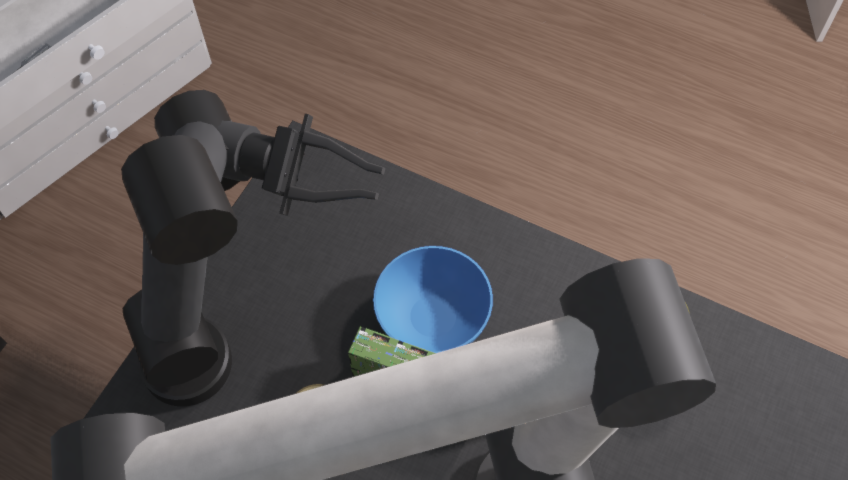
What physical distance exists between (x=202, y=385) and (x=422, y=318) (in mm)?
321

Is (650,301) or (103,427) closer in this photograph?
(650,301)

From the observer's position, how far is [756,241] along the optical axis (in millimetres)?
2237

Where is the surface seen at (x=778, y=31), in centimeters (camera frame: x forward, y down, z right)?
(252.5, -52.2, 88.8)

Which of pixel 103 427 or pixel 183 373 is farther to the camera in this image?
pixel 183 373

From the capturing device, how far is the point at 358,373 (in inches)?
54.75

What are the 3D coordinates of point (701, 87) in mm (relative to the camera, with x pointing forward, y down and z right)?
(2443, -370, 673)

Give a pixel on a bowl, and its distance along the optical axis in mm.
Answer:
[433, 298], 1464 mm

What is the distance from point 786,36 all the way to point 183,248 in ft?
6.301

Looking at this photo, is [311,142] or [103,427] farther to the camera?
[311,142]

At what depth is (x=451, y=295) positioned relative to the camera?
4.803 feet

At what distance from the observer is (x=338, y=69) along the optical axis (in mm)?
2481

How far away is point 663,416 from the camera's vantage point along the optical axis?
0.926 m

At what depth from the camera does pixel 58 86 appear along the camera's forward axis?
1.937 metres

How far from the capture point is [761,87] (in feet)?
8.010

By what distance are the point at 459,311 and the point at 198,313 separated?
0.385m

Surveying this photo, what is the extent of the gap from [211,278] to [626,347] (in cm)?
79.3

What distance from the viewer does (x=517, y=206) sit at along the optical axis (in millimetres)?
2287
